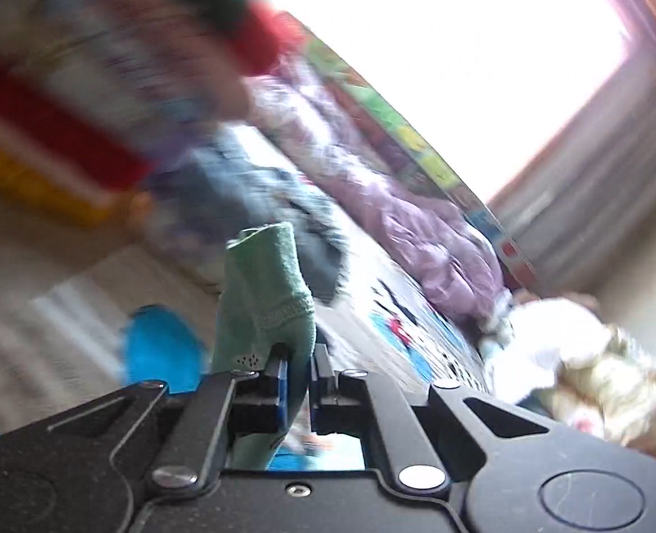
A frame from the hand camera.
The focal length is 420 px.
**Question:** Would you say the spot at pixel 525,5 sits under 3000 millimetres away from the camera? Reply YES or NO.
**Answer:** YES.

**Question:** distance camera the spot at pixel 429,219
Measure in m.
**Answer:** It's roughly 1.688 metres from the lens.

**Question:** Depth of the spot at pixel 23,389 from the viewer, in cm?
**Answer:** Roughly 18.5 centimetres from the viewpoint.

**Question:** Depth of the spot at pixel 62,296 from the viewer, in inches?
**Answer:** Around 10.2 inches.

